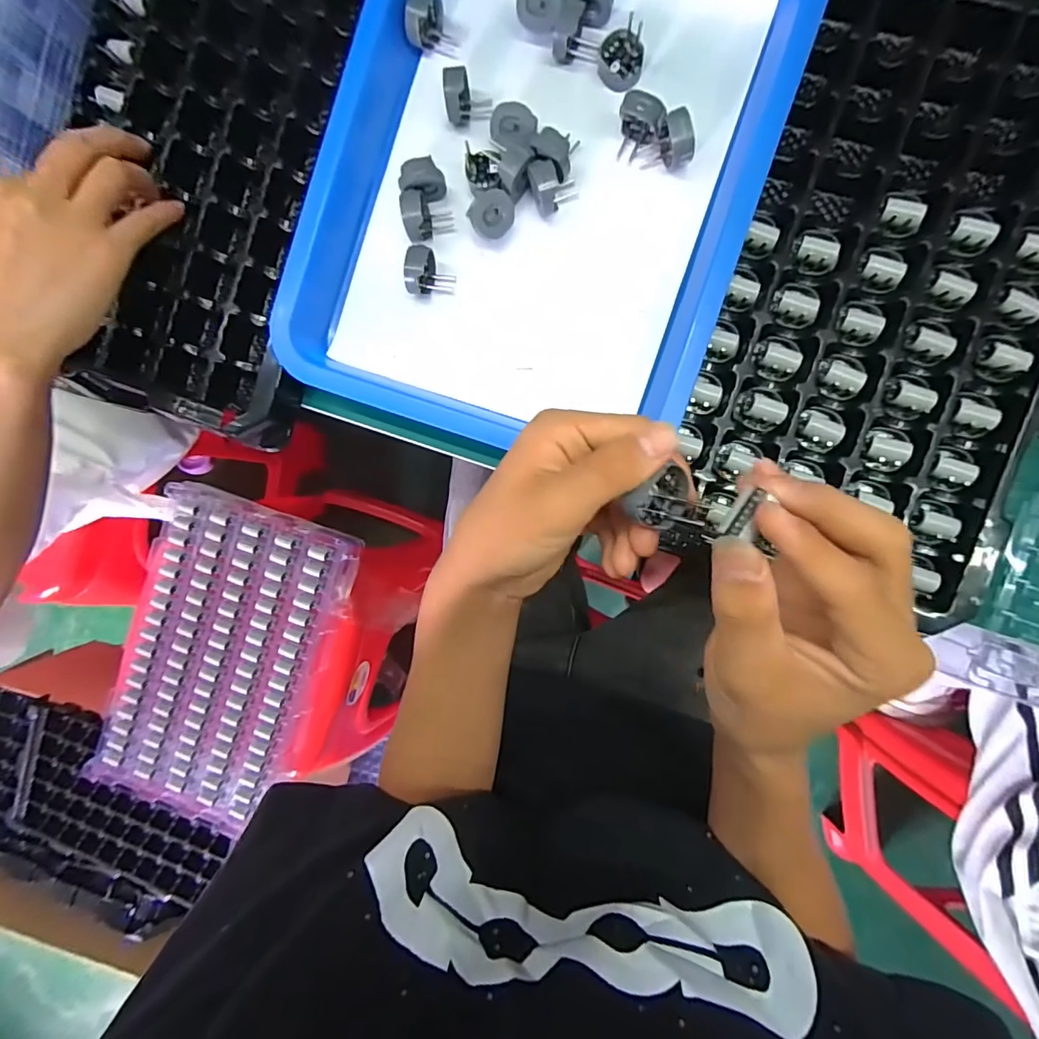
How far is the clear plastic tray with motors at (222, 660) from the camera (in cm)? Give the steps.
Opposite edges: (269, 508), (164, 805)
Physical size: about 37.4 cm
Size in pixels = sqrt((269 - 164)^2 + (805 - 508)^2) = 315 px
Focal length: about 500 px
Depth = focal length * physical size / size in pixels = 500 * 37.4 / 315 = 59.4 cm
